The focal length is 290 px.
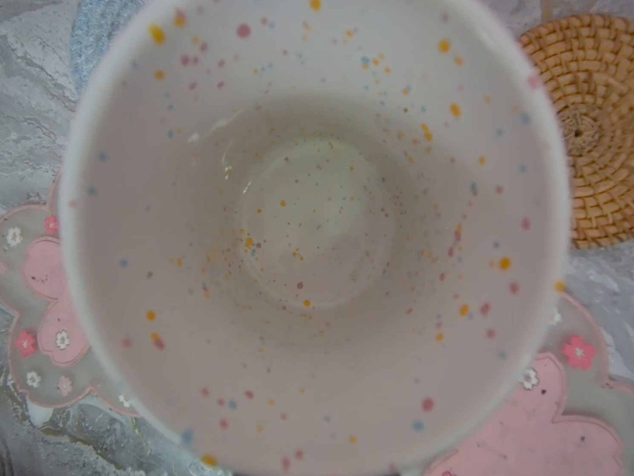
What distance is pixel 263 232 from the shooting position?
13.7 cm

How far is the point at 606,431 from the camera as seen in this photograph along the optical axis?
14.5 cm

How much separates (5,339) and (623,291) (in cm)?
36.1

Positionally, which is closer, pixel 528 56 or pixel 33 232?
pixel 528 56

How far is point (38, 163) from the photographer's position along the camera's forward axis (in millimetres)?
184

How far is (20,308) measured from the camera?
186 mm

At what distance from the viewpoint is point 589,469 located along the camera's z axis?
0.15m

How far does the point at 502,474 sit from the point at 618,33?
0.21 meters

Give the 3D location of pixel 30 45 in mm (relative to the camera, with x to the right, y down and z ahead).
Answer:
(-185, -116, 183)

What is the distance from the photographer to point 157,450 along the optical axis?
0.18 m

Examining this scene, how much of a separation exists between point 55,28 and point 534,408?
347 mm

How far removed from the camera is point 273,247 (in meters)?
0.14

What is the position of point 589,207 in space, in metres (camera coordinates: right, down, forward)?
(0.133, -0.014, 0.141)

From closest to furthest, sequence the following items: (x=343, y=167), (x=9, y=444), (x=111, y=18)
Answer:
(x=343, y=167)
(x=111, y=18)
(x=9, y=444)

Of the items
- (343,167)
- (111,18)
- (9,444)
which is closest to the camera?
(343,167)

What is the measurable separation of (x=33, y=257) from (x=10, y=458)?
12.3 centimetres

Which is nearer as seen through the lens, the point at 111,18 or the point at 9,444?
the point at 111,18

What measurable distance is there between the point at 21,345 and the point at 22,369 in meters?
0.01

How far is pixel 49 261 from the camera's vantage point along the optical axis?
0.601ft

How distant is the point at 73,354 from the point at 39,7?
20.8cm

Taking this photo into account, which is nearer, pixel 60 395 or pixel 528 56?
pixel 528 56

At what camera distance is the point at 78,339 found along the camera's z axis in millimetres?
181

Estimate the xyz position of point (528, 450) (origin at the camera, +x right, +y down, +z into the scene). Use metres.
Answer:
(0.108, 0.101, 0.150)
